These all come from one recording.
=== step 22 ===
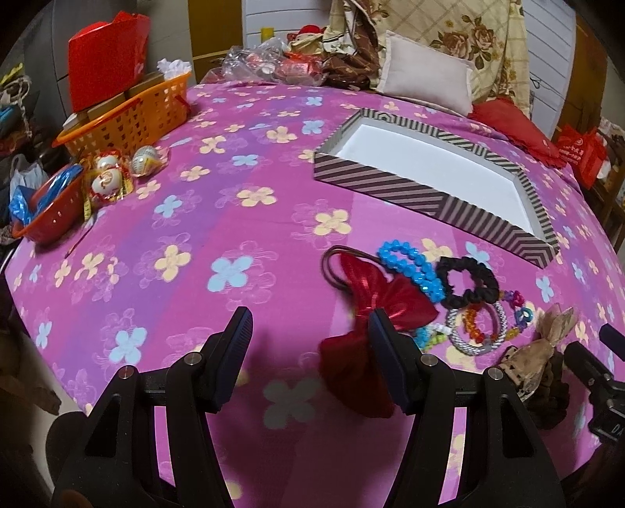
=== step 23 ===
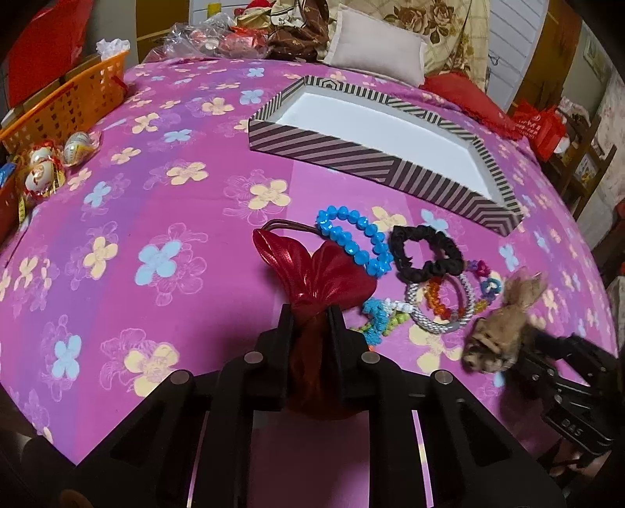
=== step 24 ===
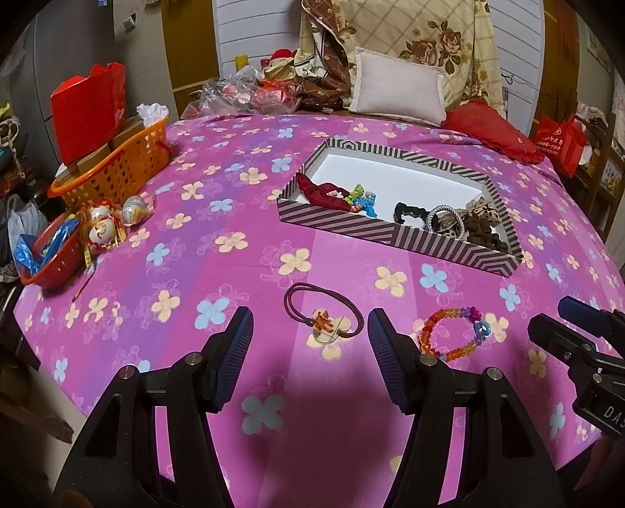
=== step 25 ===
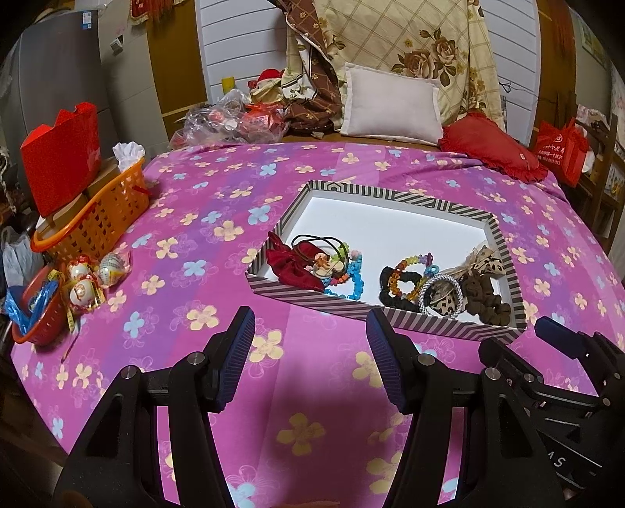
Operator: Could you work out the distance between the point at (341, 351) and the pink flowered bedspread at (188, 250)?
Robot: 275 millimeters
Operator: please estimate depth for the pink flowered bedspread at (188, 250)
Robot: 348 millimeters
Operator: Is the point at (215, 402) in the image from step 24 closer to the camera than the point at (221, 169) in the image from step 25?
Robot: yes
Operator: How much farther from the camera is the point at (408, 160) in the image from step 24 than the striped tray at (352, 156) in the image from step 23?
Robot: 188 millimeters
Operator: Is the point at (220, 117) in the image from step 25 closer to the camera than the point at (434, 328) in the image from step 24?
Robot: no
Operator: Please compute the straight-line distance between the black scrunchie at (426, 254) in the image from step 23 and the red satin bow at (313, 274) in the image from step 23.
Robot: 111 millimeters
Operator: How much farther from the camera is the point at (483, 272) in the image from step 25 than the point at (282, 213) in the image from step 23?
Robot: 68 millimeters
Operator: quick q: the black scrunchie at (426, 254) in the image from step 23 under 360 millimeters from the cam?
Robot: yes
